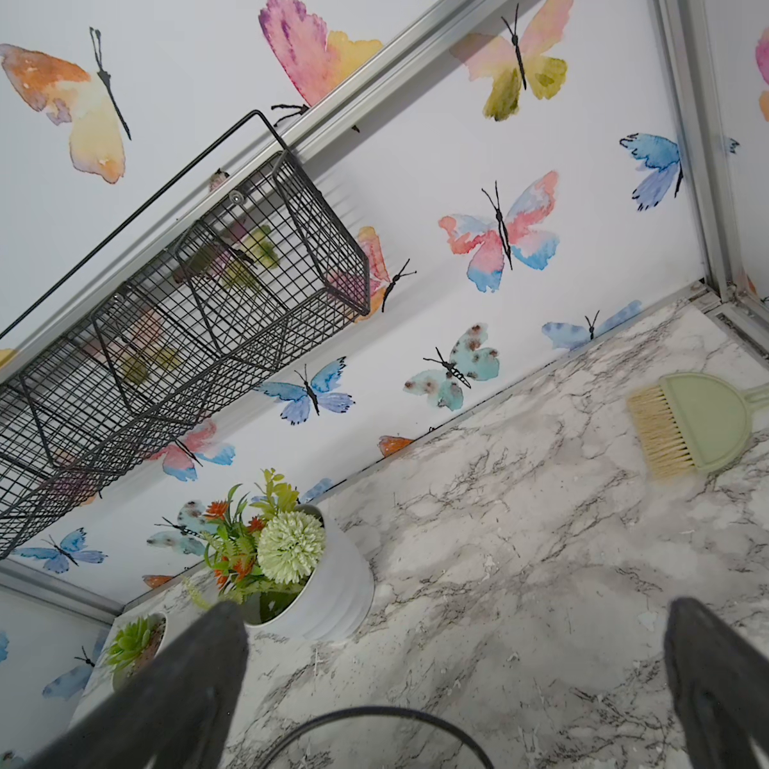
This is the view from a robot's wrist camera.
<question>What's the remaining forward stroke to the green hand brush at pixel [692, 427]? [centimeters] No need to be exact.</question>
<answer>31 centimeters forward.</answer>
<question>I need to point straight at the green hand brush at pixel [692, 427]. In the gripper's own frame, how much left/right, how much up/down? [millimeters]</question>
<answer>You'd move 250 millimeters to the right and 147 millimeters down.</answer>
